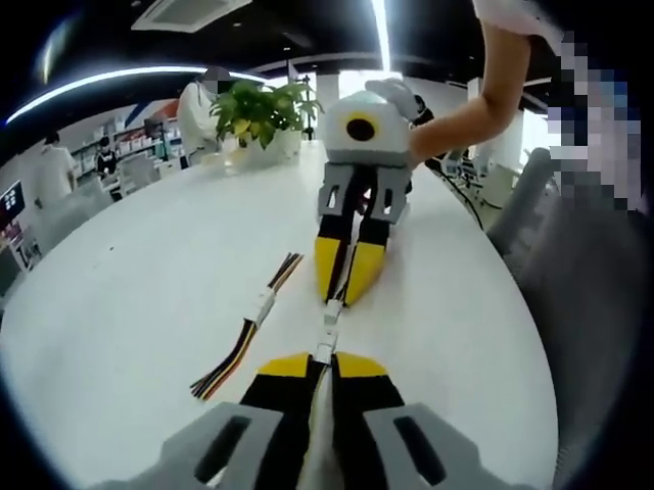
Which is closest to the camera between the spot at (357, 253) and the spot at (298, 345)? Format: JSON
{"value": "spot at (298, 345)"}
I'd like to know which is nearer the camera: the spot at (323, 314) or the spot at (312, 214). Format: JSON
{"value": "spot at (323, 314)"}
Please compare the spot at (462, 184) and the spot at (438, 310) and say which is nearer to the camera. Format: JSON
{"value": "spot at (438, 310)"}
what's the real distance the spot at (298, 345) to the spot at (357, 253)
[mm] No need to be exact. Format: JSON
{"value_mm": 81}
